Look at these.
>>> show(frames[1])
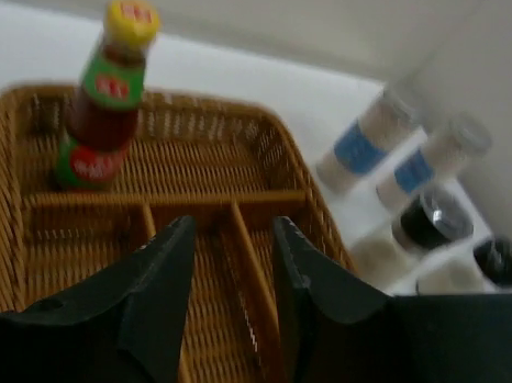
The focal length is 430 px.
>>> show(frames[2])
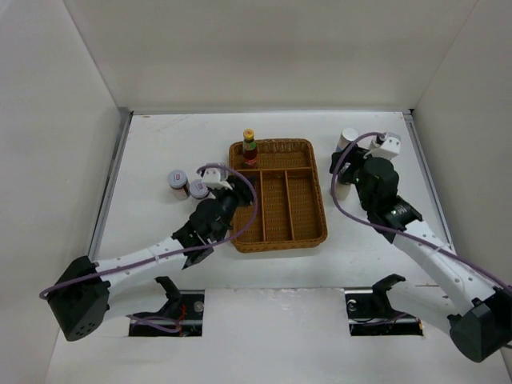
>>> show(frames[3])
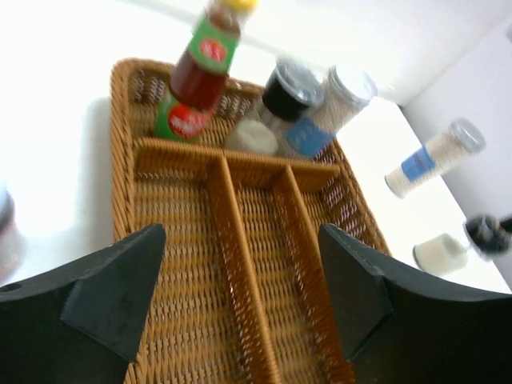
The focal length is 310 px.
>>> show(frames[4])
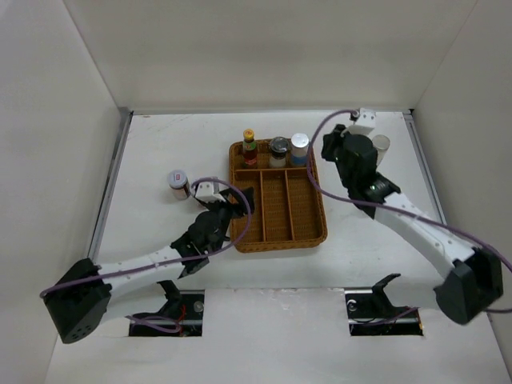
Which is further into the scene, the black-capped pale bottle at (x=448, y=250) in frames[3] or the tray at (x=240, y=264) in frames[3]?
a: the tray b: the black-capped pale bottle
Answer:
b
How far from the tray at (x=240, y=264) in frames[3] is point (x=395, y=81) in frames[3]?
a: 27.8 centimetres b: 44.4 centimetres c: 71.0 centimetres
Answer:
c
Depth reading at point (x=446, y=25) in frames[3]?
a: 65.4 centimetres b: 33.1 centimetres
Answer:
a
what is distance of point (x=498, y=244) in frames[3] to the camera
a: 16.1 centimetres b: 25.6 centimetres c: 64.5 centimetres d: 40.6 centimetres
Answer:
d
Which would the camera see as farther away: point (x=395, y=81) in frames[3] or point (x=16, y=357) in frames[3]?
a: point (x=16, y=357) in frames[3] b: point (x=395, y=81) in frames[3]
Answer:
b
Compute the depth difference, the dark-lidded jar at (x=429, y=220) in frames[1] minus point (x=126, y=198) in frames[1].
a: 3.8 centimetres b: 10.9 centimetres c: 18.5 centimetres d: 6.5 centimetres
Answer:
d
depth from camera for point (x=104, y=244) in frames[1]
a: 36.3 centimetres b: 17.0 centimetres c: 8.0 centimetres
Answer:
a
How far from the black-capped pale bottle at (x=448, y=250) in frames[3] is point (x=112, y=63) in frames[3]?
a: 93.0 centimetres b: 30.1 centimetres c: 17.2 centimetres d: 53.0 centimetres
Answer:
d
